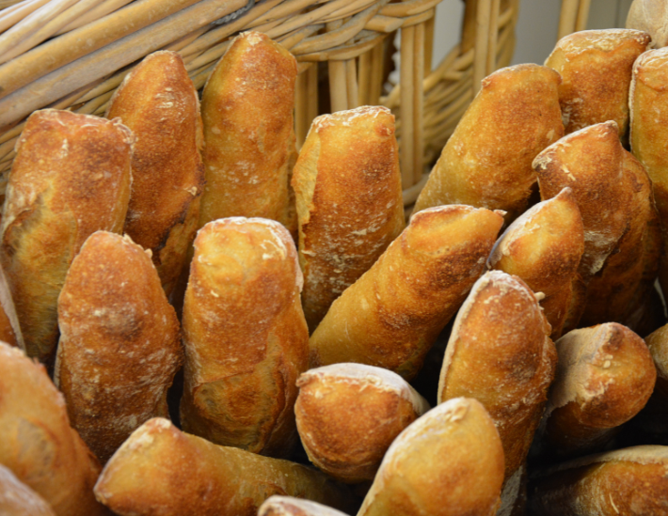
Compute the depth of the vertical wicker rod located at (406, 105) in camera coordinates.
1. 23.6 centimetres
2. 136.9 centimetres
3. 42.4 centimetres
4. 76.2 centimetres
4
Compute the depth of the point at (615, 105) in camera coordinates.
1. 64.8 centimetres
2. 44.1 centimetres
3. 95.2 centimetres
1
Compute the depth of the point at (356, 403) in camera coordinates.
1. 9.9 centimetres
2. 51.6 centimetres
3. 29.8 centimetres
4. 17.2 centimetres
2
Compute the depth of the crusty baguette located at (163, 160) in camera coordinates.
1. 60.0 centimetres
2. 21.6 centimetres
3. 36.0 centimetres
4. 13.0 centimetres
1
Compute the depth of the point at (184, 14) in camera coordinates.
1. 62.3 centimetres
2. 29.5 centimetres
1
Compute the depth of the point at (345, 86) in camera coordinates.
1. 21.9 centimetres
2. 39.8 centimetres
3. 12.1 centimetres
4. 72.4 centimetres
4
